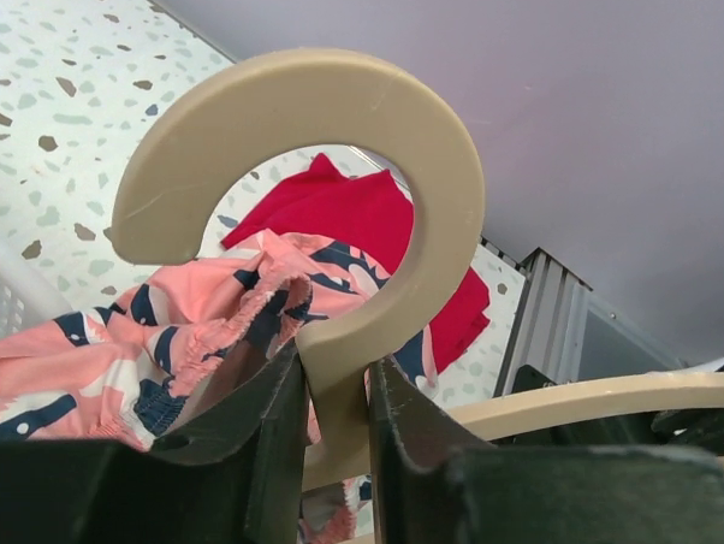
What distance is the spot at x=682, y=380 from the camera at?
roughly 0.175 metres
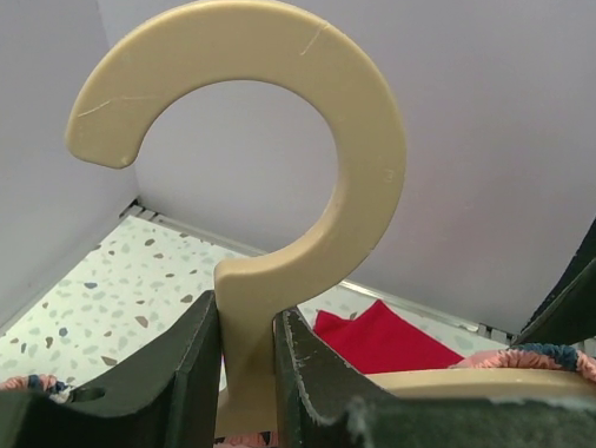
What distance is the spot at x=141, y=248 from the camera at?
roughly 0.776 metres
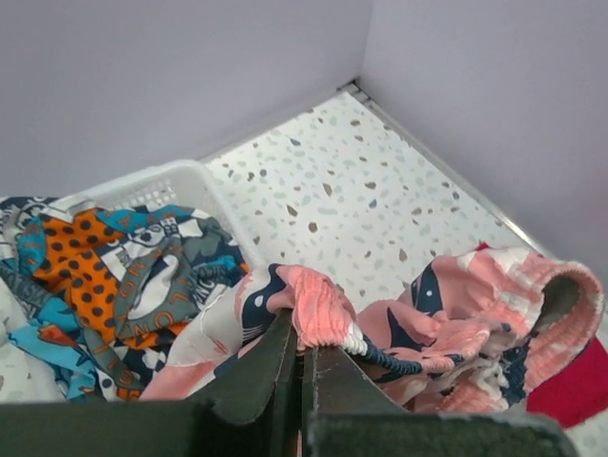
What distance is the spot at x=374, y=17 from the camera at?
roughly 0.789 metres
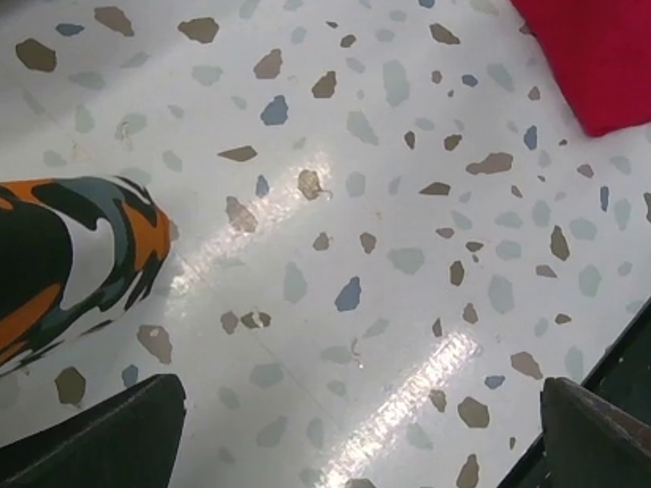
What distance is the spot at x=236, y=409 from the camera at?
roughly 0.287 metres
